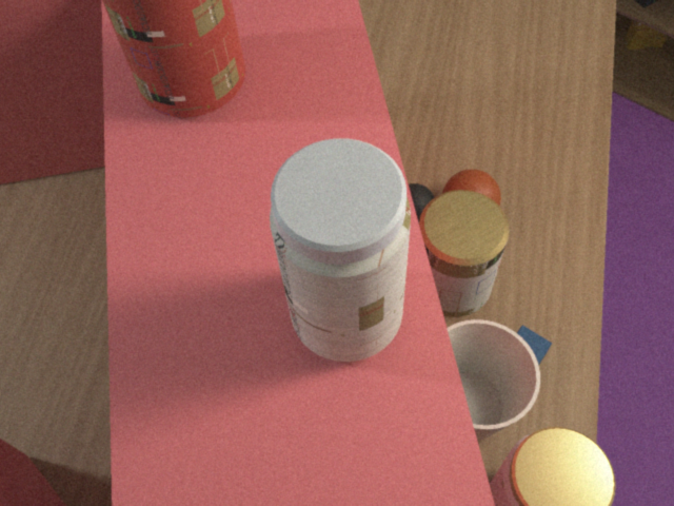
Find the distance between the can at pixel 463,248 and the camera.

60.7 cm

Tell me the distance between the jar at pixel 341,246 and the spot at pixel 535,404.

40.9 cm

the depth at the spot at pixel 535,404?

65.3 cm

How far would I have to move to get from the can at pixel 463,248 to the cup at pixel 494,373 in a straight line?

12.2 cm

Quick sanity check: the jar at pixel 341,246 more than 60 cm out from the camera? True or false?

false

How far back is the cup at pixel 494,373 relative to the spot at pixel 115,348, as seen by the camera?

22.2 cm

